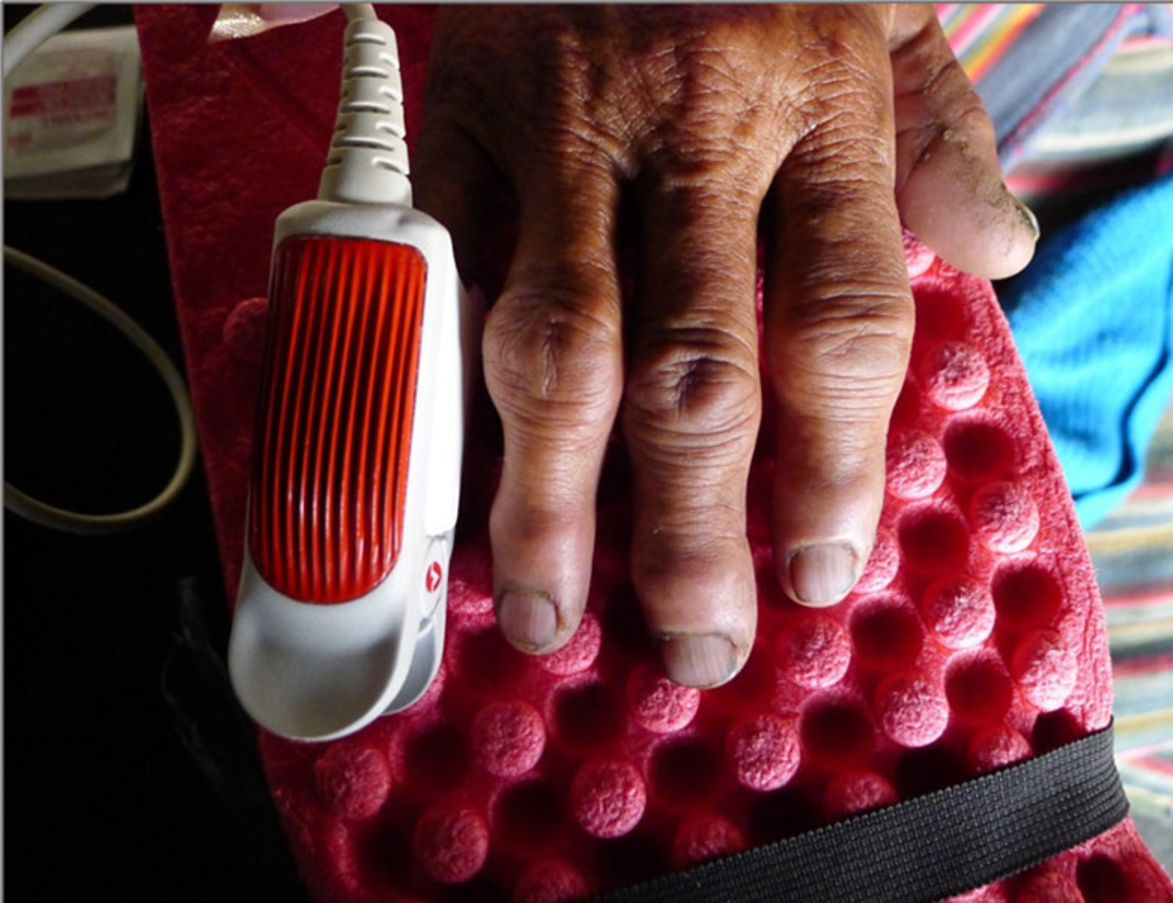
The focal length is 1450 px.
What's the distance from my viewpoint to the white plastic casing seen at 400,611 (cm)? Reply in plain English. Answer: I'd say 18.0 cm.
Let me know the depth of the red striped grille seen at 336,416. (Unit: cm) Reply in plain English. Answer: Looks like 17.4 cm.
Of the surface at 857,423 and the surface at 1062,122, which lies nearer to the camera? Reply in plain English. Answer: That would be the surface at 857,423.
